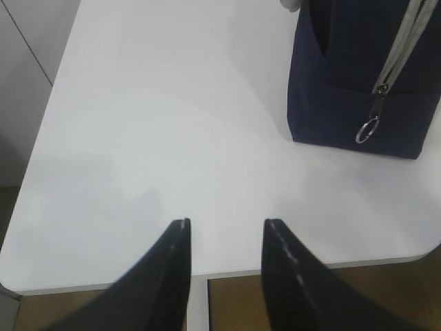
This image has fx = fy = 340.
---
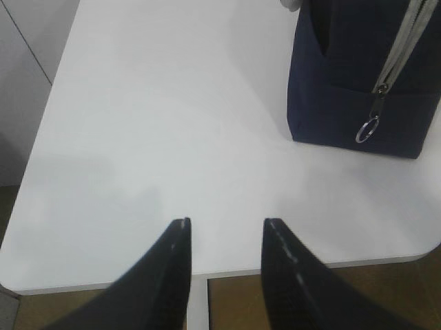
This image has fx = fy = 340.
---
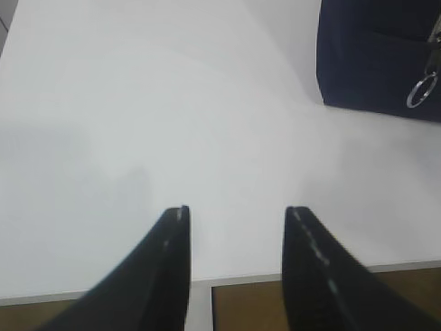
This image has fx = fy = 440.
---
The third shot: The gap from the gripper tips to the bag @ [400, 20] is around 10.2 inches.
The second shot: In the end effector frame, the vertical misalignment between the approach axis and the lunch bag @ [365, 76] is 1.0 inches up.
